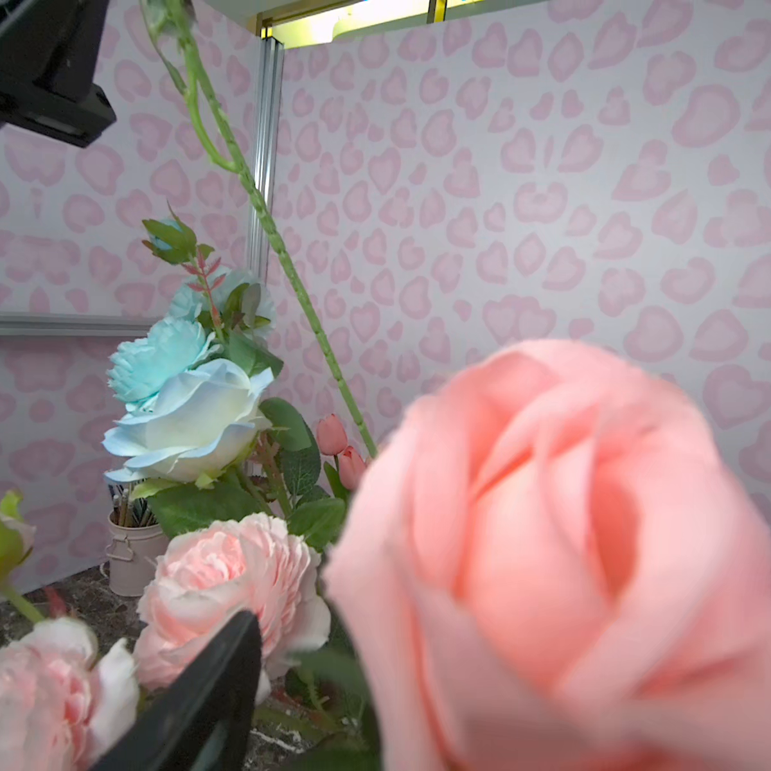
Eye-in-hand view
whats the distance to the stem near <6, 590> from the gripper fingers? 0.142m
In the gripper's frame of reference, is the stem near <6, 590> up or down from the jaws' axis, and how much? 0.031m down
